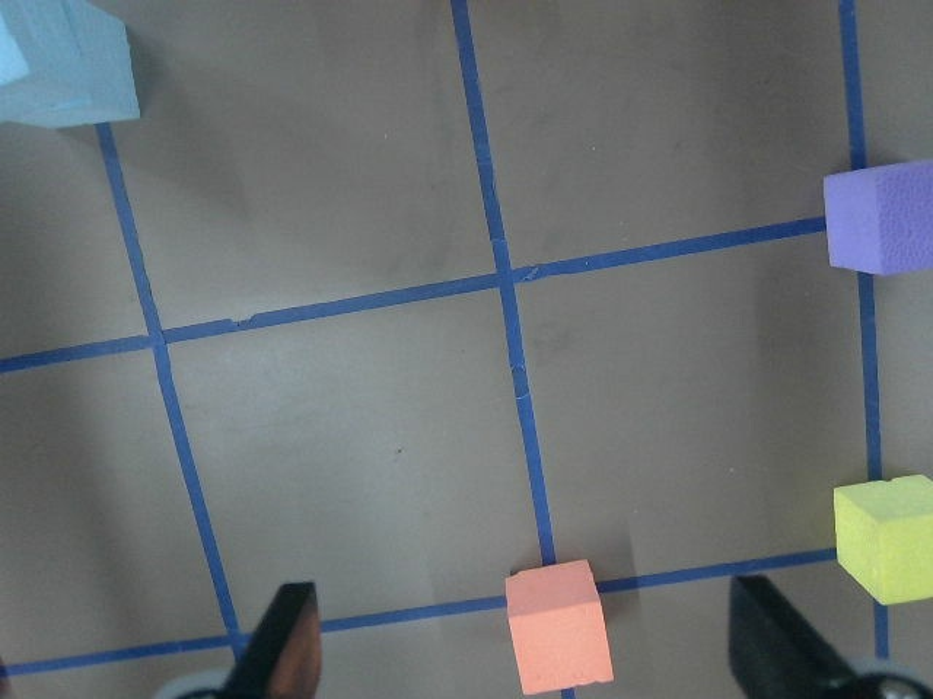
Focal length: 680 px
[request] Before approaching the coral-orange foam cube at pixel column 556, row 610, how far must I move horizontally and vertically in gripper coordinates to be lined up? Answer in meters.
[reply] 0.043 meters to the right and 0.139 meters down
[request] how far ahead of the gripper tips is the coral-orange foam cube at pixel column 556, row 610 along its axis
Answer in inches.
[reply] 10.2 inches
